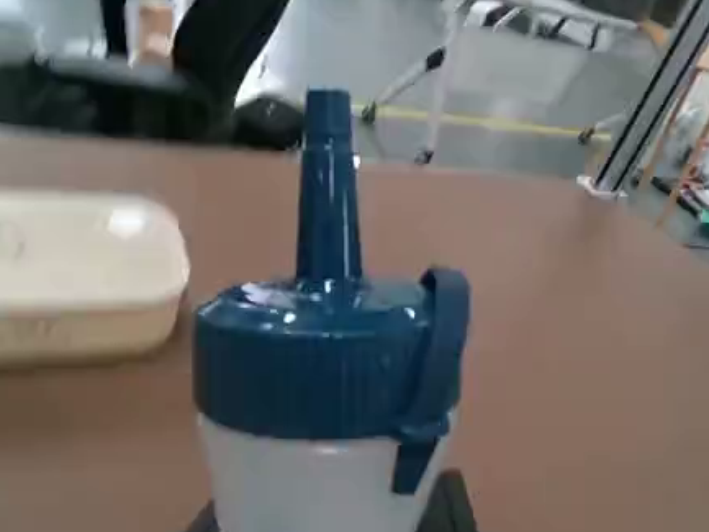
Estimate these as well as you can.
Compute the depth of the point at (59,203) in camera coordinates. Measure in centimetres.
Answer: ~46.2 centimetres
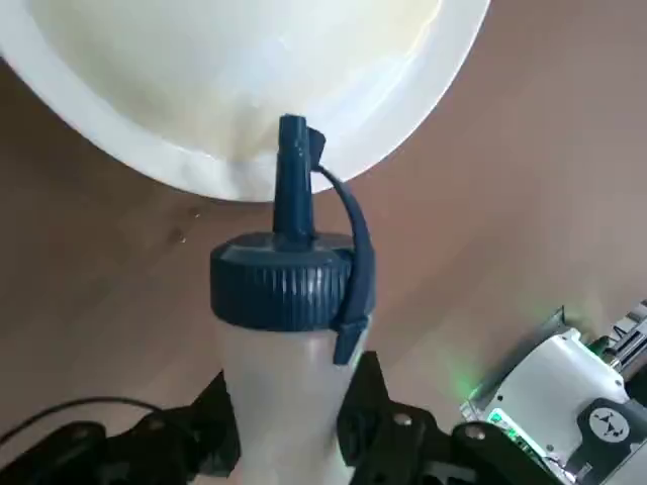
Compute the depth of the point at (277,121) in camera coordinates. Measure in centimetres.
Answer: ~16.5 centimetres
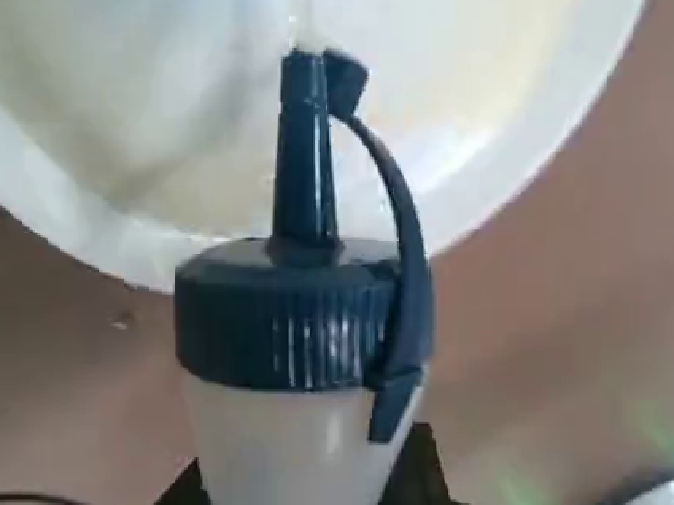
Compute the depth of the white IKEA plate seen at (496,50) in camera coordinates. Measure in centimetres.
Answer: ~18.5 centimetres
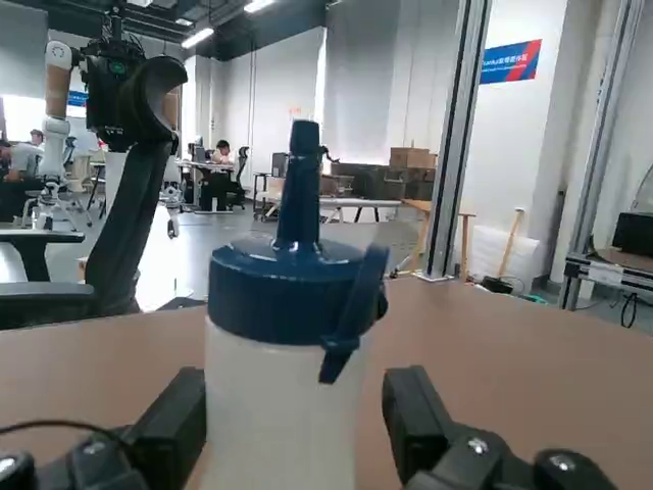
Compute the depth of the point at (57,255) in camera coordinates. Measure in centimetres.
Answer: ~317.8 centimetres
